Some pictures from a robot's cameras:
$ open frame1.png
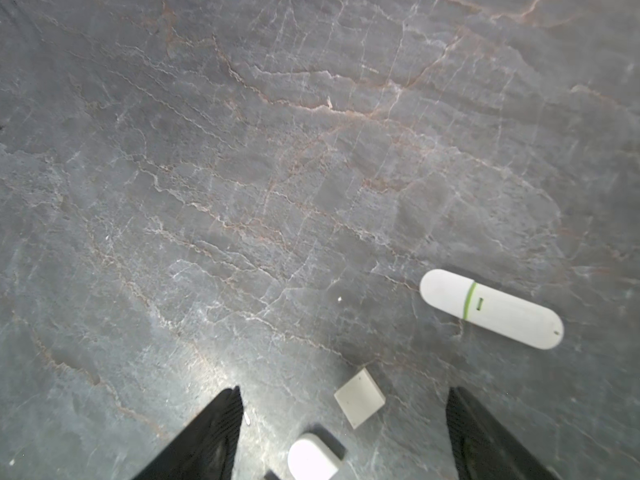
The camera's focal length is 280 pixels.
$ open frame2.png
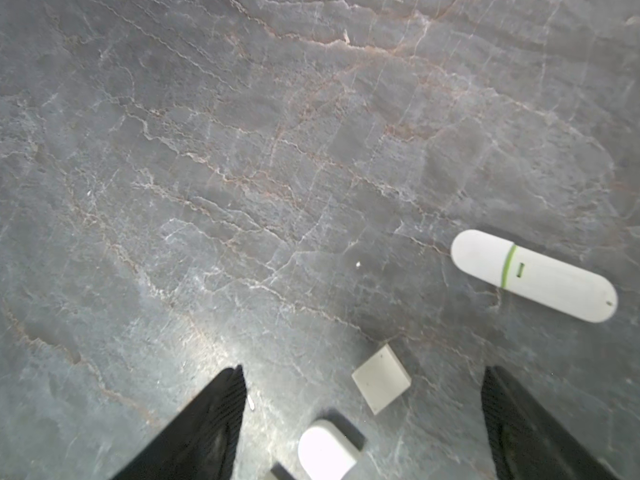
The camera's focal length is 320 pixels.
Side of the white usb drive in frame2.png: right.
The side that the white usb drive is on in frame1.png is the right.
